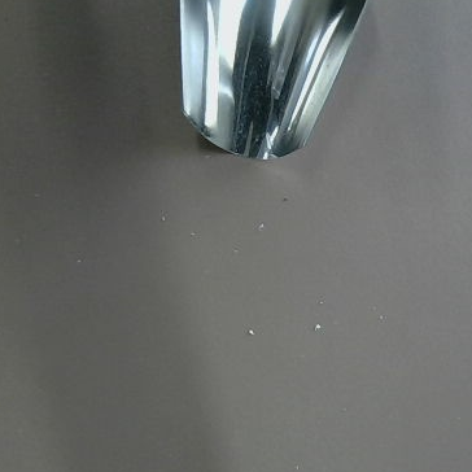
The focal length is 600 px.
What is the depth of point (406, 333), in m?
0.358
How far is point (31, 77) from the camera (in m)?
0.333
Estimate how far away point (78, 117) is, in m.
0.337
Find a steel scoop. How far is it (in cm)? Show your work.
Location: (266, 25)
Endpoints: (182, 60), (341, 60)
Size in the image = 341 - 182 = 159 px
True size ≈ 8.3 cm
Depth = focal length · true size / size in the image = 600 · 8.3 / 159 = 31.3 cm
